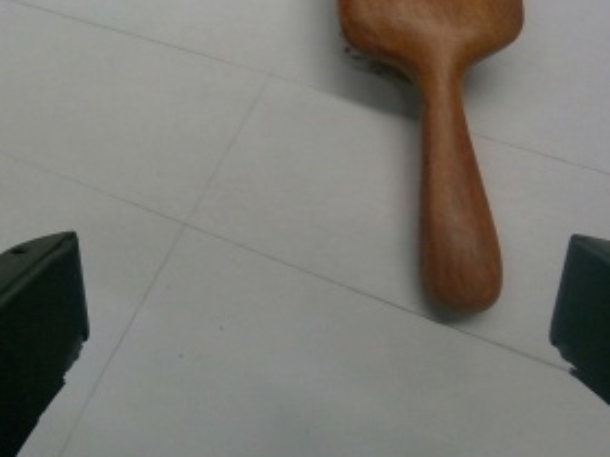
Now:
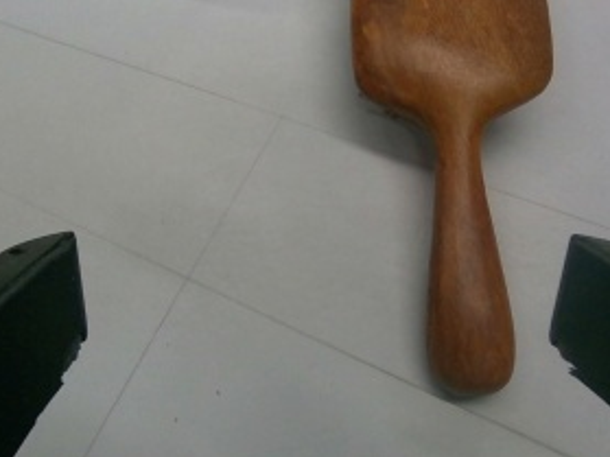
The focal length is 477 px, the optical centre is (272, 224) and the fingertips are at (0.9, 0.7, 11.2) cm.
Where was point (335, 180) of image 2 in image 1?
[325, 130]
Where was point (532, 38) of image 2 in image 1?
out of view
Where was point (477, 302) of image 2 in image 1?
[465, 226]
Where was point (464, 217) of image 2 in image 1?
[449, 151]
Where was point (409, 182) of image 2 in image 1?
[396, 131]
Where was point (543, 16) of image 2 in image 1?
out of view
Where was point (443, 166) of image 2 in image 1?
[428, 107]
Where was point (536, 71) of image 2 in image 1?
[509, 19]
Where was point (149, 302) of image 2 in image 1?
[149, 248]
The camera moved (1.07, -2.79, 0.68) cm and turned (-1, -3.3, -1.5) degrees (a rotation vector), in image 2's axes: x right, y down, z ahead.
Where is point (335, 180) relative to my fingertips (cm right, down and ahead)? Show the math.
In image 1: (325, 130)
Lens distortion: small
Corrected for the turn = (325, 130) rotated by (1, 3.3, 1.5) degrees = (356, 122)
Parallax in y = 122 - 180 = -58 px
Pixels from centre = 122 - 224 = -102 px
Depth = (focal length * move down - pixels from centre * move ahead) / parallax = (477 * (-2.79) - (-102) * 0.68) / (-58) = (-1330.83 - (-69.36)) / (-58) = -1261.47 / (-58) = 21.7 cm
Right of the camera = (x - centre x) * depth / focal length = (335 - 272) * 21.7 / 477 = 2.9 cm
Down from the camera = (y - centre y) * depth / focal length = (180 - 224) * 21.7 / 477 = -2.0 cm
From the fingertips = (right, down, depth) - fingertips = (2.9, -2.0, 21.7) - (0.9, 0.7, 11.2) = (2.0, -2.7, 10.5) cm
Between the fingers? no
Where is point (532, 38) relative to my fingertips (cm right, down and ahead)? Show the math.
In image 1: out of view, so can't triangulate
Depth: about 19.2 cm
Right of the camera: about 10.6 cm
Down from the camera: about -7.6 cm
From the fingertips = (right, down, depth) - fingertips = (10.6, -7.6, 19.2) - (0.9, 0.7, 11.2) = (9.7, -8.3, 8.0) cm
Between the fingers? no
